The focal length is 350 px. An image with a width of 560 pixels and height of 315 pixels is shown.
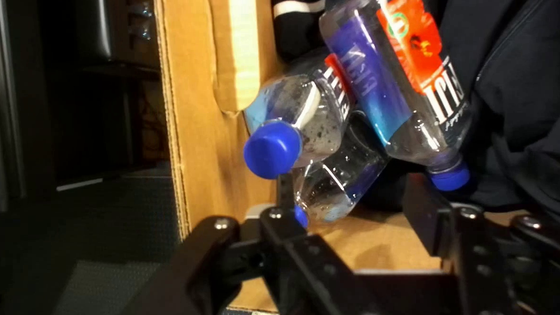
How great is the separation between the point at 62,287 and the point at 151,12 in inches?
56.81

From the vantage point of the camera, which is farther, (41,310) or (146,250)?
(41,310)

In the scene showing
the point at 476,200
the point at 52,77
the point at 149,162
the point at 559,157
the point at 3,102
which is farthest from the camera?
the point at 149,162

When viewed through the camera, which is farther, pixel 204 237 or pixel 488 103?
pixel 488 103

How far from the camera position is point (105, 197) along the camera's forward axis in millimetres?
1659

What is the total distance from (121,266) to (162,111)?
77.8 centimetres

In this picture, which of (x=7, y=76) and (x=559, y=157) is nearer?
(x=559, y=157)

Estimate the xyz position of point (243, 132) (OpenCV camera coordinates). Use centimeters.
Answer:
(-2.7, -1.8, 25.7)

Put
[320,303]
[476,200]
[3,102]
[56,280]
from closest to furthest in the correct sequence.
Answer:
[320,303] < [476,200] < [3,102] < [56,280]

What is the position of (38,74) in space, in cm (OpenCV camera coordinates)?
(-60.2, -20.7, 89.1)

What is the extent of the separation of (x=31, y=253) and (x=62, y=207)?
361 mm

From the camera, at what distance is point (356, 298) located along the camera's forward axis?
7.5 cm

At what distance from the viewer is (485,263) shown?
9.0 cm

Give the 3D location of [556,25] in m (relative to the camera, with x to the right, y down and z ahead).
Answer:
(0.171, -0.082, 0.213)

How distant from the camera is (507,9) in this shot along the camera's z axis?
0.23 m

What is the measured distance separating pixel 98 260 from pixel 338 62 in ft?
5.97

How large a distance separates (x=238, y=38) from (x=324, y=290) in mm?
182

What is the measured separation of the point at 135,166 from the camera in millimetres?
1449

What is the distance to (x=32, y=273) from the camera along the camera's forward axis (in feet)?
6.16

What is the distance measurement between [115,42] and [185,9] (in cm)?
93.8

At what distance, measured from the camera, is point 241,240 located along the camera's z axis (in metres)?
0.12

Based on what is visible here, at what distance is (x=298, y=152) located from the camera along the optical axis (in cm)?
20.9

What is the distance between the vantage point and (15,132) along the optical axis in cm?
83.5
